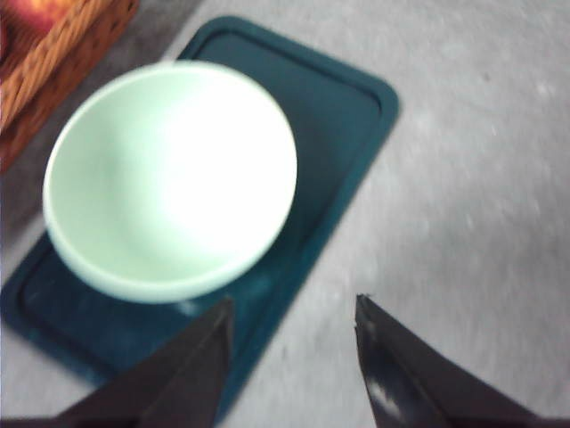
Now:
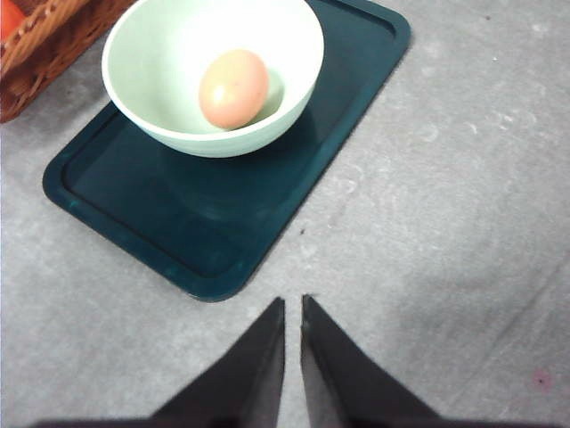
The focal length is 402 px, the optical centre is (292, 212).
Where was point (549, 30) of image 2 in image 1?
[556, 92]
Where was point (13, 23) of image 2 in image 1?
out of view
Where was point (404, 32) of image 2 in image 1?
[392, 105]
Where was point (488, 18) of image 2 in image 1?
[487, 78]
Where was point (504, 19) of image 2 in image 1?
[506, 79]
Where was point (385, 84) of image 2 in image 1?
[371, 169]
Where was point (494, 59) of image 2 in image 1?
[495, 134]
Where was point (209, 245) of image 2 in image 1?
hidden
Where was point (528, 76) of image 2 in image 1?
[532, 154]
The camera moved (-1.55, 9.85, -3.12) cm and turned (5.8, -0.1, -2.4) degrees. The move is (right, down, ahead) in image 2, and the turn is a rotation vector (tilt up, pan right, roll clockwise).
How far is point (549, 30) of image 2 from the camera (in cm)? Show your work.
Same point in image 1: (556, 92)
Lens distortion: small
Without the rotation = (556, 92) rotated by (-5.8, 0.1, 2.4) degrees = (555, 146)
Shift in y = 146 - 30 = 116 px
Pixels from centre = 146 - 212 = -66 px
Depth = (focal length * move down - pixels from centre * move ahead) / shift = (402 * 9.85 - (-66) * (-3.12)) / 116 = (3959.7 - 205.92) / 116 = 3753.78 / 116 = 32.4 cm
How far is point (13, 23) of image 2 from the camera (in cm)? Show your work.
Same point in image 1: out of view, so can't triangulate
Depth by eye ≈ 27.3 cm
